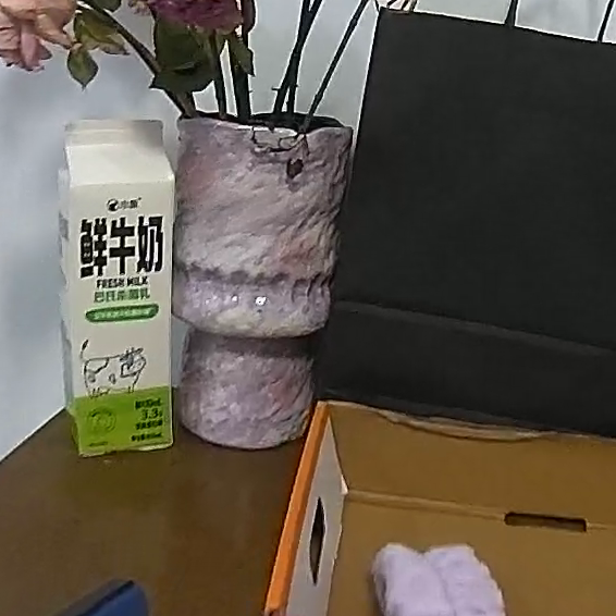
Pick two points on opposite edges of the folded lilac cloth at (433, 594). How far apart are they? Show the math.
Actual size ≈ 6.3 cm
Opposite edges: (374, 594), (501, 596)
Apparent size = √((501 − 374)² + (596 − 594)²) = 127 px
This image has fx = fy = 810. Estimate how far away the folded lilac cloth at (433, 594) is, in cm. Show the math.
Depth = focal length × actual size / apparent size = 810 × 6.3 / 127 = 40.2 cm
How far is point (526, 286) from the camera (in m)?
0.53
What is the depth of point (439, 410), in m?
0.56
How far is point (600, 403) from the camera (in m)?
0.54
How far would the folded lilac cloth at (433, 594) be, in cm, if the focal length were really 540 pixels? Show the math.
Depth = focal length × actual size / apparent size = 540 × 6.3 / 127 = 26.8 cm
